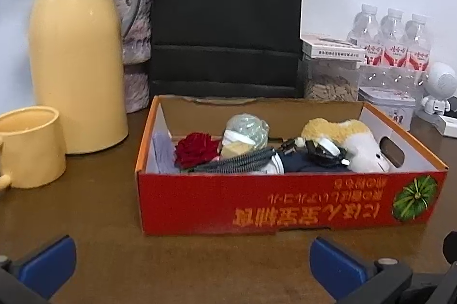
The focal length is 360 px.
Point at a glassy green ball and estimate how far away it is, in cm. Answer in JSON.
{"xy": [245, 130], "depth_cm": 44.3}
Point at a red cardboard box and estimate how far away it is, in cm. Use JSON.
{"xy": [290, 209], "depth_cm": 32.9}
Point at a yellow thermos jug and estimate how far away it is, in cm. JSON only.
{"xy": [75, 47], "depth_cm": 44.1}
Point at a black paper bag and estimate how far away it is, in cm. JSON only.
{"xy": [227, 13], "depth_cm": 57.1}
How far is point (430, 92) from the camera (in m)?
0.661
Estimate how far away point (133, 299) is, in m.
0.269
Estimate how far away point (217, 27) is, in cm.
58.3
